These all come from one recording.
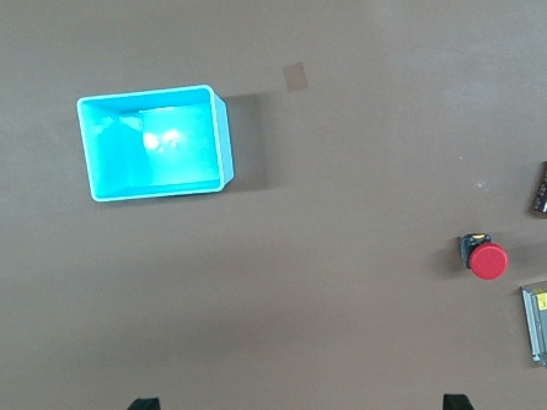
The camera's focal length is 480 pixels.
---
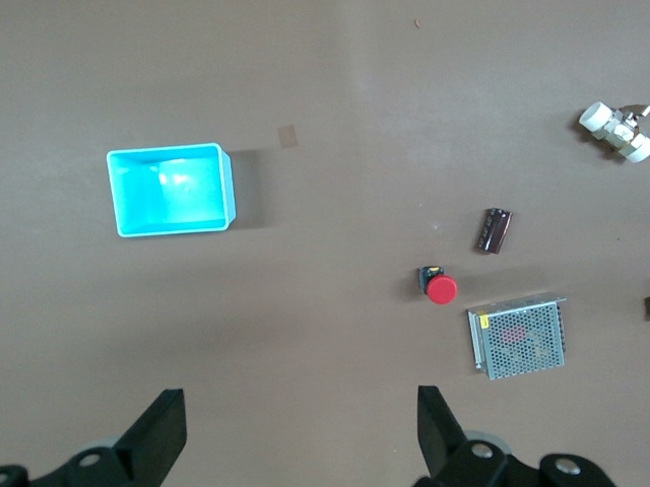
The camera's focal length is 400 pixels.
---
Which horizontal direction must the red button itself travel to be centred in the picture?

left

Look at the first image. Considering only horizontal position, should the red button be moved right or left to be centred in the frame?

left

